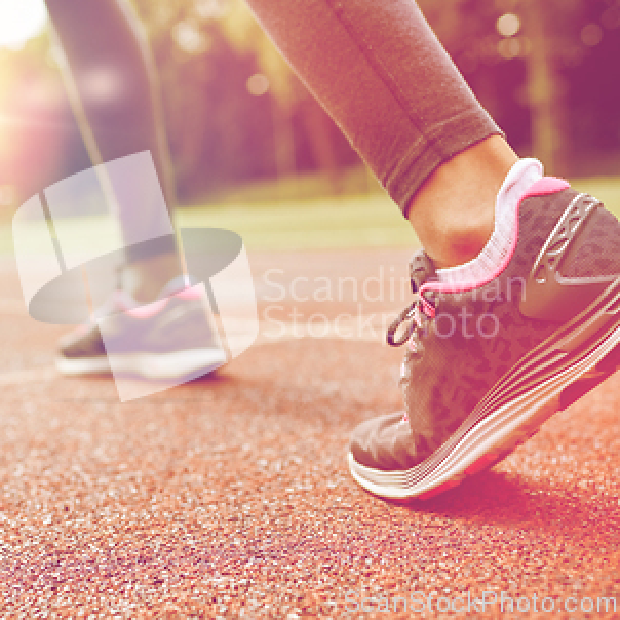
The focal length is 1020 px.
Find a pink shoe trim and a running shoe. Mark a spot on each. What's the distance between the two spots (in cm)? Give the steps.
Pink shoe trim: at (532, 191), depth ~ 64.4 cm
Running shoe: at (514, 337), depth ~ 64.9 cm
Offset in the image plane ~ 9.3 cm
Depth offset = 64.9 - 64.4 = 0.5 cm
Total distance = sqrt(offset in the image plane**2 + depth offset**2) = sqrt(9.3**2 + 0.5**2) = 9.3 cm
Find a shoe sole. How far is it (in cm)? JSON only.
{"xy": [547, 380], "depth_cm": 64.0}
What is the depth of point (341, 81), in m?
0.68
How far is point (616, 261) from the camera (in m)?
0.63
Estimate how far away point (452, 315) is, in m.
0.67
